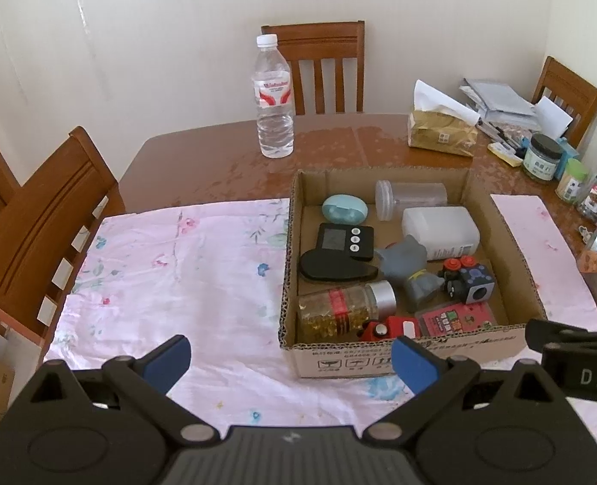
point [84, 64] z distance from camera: 101.3cm.
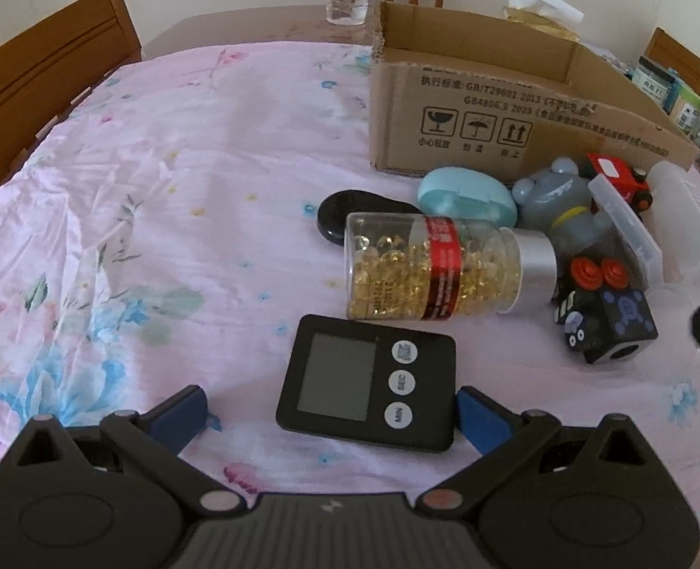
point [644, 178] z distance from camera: 18.2cm.
